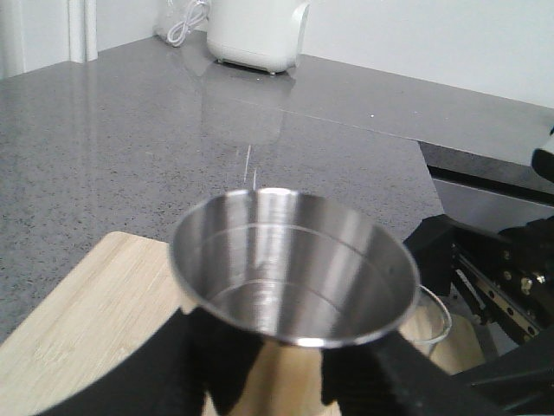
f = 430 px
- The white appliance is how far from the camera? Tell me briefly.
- It's roughly 34.4 inches from the lens.
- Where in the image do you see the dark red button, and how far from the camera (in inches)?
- I can't answer that: there isn't a dark red button in the photo.
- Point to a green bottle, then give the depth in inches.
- This photo doesn't show any green bottle.
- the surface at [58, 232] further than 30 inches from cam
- nope
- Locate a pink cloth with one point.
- This photo doesn't show any pink cloth.
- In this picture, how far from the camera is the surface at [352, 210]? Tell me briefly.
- It's about 4.9 inches away.
